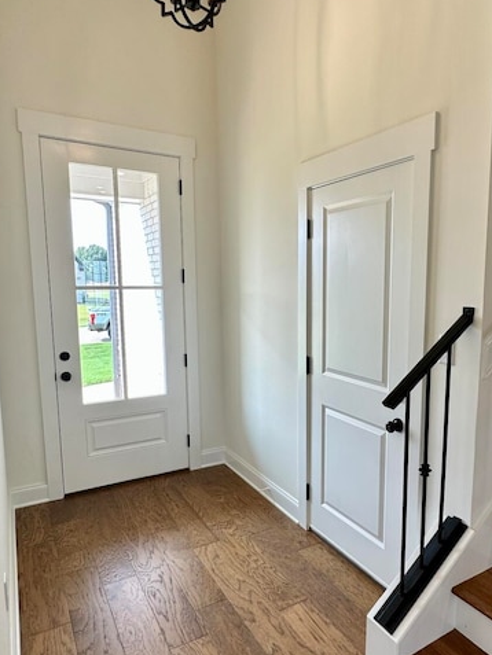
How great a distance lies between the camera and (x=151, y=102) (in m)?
3.27

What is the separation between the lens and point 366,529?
213 centimetres

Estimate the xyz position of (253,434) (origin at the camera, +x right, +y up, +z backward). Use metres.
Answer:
(0.07, -0.77, -3.22)

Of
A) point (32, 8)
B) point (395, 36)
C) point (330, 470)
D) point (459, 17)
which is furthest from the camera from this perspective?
point (32, 8)

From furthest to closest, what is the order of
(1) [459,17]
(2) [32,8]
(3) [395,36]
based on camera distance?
(2) [32,8], (3) [395,36], (1) [459,17]

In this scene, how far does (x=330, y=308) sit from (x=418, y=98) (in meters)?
1.01

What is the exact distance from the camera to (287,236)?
2.67 m

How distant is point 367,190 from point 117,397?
7.24 feet

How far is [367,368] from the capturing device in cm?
209

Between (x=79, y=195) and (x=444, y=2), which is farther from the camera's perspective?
(x=79, y=195)

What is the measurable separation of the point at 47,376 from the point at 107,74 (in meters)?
1.98

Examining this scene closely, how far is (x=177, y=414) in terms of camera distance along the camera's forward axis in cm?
349

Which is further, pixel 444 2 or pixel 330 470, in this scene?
pixel 330 470

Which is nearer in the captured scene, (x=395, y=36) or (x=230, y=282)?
(x=395, y=36)

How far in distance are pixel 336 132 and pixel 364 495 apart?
1779 mm

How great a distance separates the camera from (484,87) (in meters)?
1.46

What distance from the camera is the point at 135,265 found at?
3273 millimetres

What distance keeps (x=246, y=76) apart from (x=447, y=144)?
1.82 metres

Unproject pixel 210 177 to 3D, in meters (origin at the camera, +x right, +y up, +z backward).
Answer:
(-0.23, 1.10, -3.50)

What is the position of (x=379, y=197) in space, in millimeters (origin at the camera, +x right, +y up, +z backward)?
(601, 571, -1968)

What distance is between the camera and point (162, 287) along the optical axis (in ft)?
11.1

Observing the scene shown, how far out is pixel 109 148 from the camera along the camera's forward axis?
3.17 meters

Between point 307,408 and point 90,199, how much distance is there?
194 centimetres
